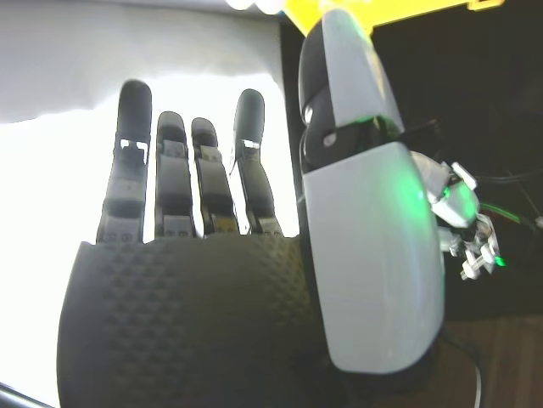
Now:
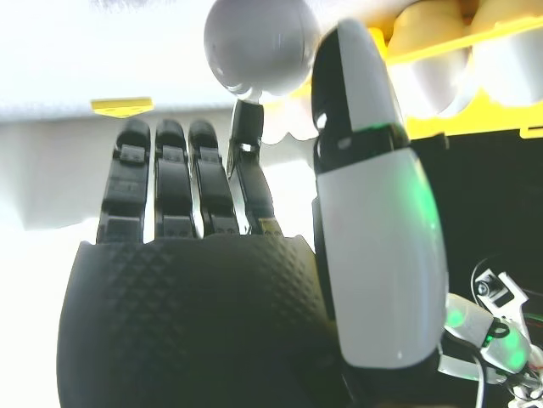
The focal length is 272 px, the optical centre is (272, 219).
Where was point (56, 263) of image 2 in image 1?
[17, 170]
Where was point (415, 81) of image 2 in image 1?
out of view
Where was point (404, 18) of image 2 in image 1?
out of view
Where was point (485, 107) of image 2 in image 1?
out of view
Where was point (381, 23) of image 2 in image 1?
out of view
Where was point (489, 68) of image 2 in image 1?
out of view
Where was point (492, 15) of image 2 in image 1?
out of view
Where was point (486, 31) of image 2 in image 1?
out of view
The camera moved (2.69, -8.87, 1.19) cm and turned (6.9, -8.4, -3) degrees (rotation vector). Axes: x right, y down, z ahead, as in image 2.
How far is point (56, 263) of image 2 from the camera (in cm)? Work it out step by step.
Match in image 1: (17, 170)
Lens distortion: too large to triangulate
Estimated depth: about 32.8 cm
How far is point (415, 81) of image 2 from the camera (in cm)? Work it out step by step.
Match in image 1: out of view, so can't triangulate
Estimated depth: about 13.5 cm
